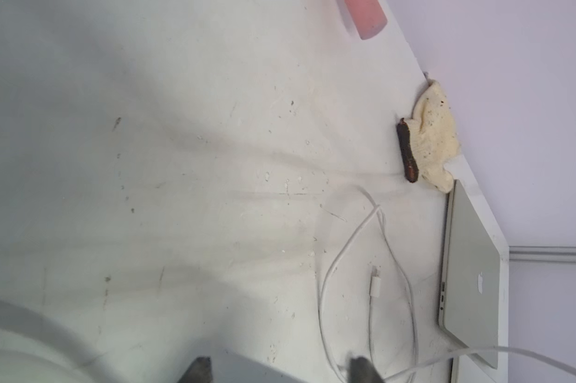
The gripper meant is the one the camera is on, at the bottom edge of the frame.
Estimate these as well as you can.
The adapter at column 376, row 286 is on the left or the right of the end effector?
Right
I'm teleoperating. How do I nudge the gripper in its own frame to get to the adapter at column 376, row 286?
Right: 8.7 cm, then down: 11.9 cm, then forward: 17.1 cm
